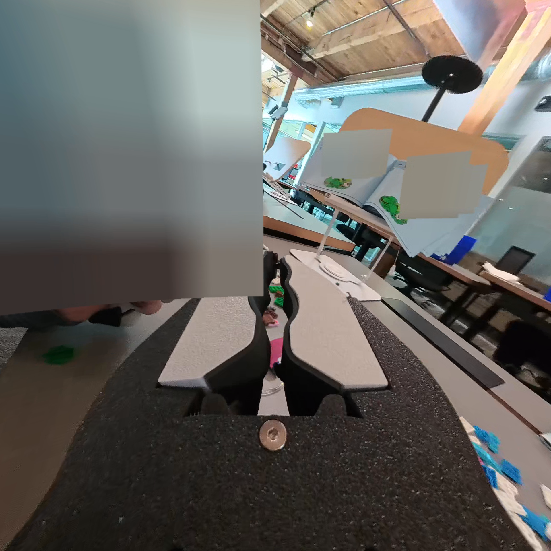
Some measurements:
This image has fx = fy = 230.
Of point (487, 252) and point (548, 252), the more distant from the viewpoint is point (487, 252).
In camera coordinates, the stand seen at (425, 137) has a depth of 0.48 m.
Point (491, 7) sits 1.96 m from the camera.
Measured from the camera, the farther of point (545, 514) and point (520, 135) is point (520, 135).
In this image, the depth of point (529, 91) is roughly 2.89 m.
In this image, the depth of point (159, 339) is roughly 0.08 m.
